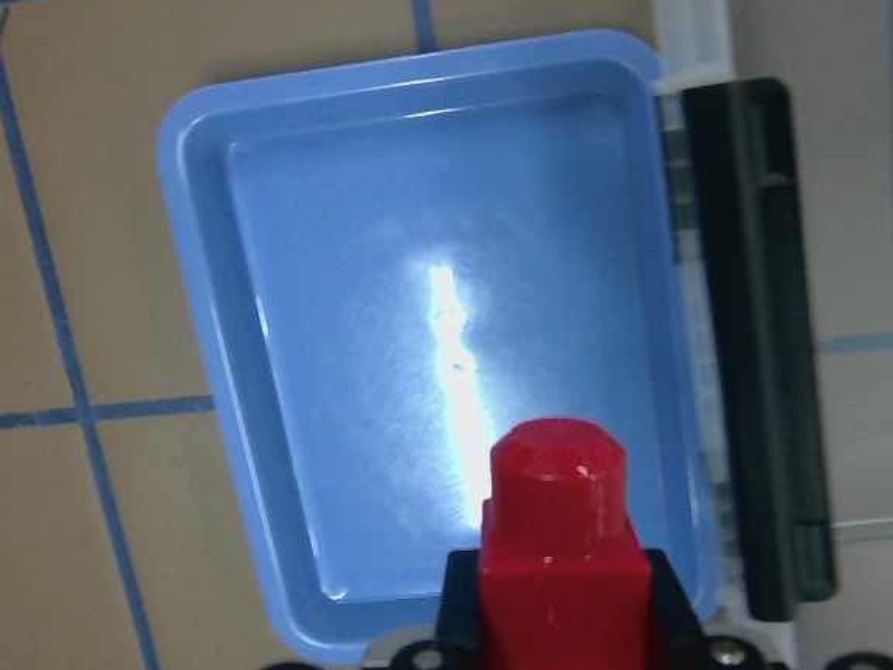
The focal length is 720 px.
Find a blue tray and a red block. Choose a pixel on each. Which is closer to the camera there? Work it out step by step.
Blue tray: pixel (312, 270), depth: about 38.0 cm
Red block: pixel (558, 556), depth: about 13.2 cm
Comparison: 13.2 < 38.0
Answer: red block
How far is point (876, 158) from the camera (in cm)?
36.0
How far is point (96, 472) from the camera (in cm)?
41.6
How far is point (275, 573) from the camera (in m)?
0.389
